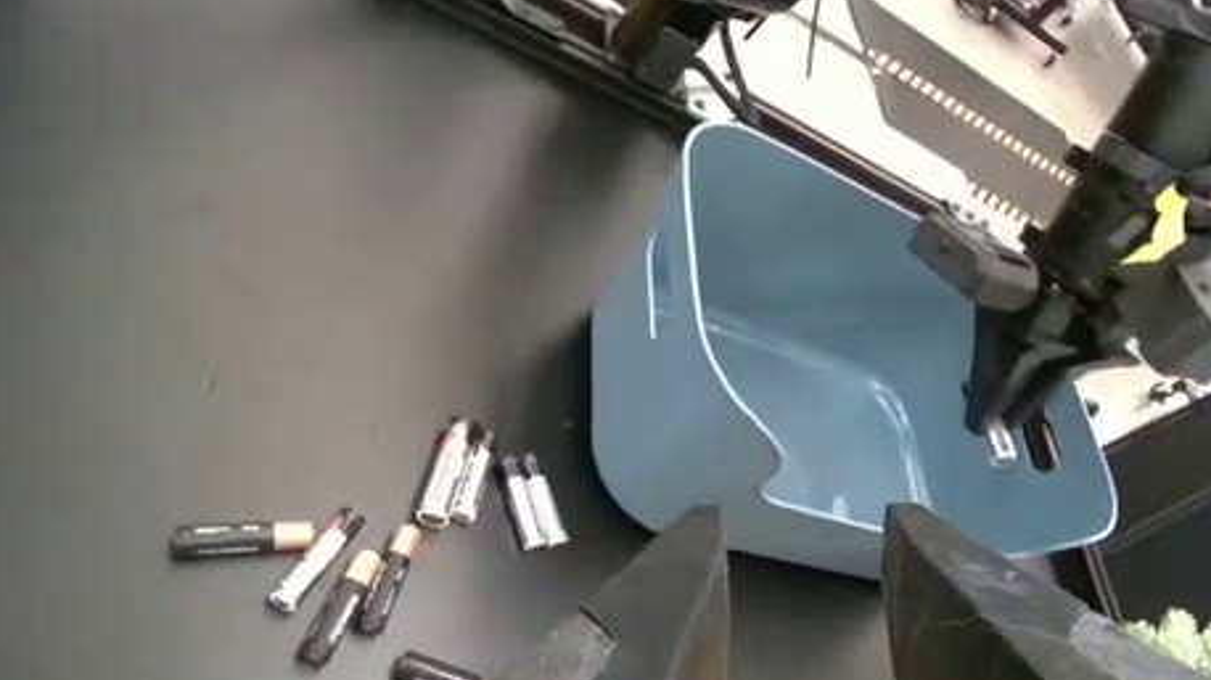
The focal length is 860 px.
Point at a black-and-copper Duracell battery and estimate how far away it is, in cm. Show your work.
Pixel: (331, 620)
Edges: (307, 665), (372, 550)
Size in pixels = √((372 - 307)² + (665 - 550)²) = 132 px
Actual size ≈ 4.5 cm
Distance = focal length × actual size / size in pixels = 860 × 4.5 / 132 = 29.3 cm
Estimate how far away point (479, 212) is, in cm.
45.9
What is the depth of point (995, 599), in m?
0.08
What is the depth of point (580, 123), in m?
0.56
